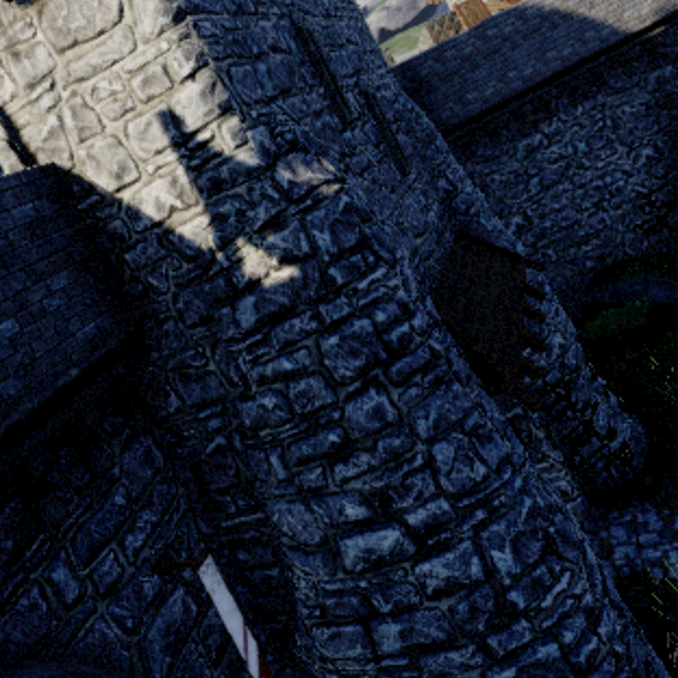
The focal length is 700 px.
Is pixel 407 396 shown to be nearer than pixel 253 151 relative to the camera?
No

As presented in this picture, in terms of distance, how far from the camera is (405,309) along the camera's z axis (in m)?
8.98

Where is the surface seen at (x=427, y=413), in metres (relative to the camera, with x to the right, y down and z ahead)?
(0.98, 0.83, 8.84)

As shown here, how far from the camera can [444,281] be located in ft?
41.0

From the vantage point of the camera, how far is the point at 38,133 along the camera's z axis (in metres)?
8.66

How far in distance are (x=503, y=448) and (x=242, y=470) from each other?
3391 mm

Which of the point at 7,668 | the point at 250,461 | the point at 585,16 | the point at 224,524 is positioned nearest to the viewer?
the point at 7,668

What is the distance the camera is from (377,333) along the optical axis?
28.6 feet

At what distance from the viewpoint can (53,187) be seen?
8599mm

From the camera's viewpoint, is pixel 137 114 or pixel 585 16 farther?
pixel 585 16

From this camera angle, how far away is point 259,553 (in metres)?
10.5

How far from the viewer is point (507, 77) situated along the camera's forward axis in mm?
22722

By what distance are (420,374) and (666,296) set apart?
17335mm

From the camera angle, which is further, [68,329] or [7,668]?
[68,329]

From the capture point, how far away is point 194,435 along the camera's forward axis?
9.96 metres

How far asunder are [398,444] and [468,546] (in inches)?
52.5

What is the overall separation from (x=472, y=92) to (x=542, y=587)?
56.7 feet

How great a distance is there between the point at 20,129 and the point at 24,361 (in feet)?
11.5

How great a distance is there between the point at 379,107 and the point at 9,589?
1049cm

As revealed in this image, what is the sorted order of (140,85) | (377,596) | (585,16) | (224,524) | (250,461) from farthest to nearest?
(585,16)
(224,524)
(250,461)
(377,596)
(140,85)

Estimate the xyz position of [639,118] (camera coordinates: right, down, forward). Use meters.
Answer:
(9.85, -7.47, 24.48)

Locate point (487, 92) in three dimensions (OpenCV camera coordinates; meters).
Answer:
(4.74, -7.99, 22.67)

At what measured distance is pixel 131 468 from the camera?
9.23 m
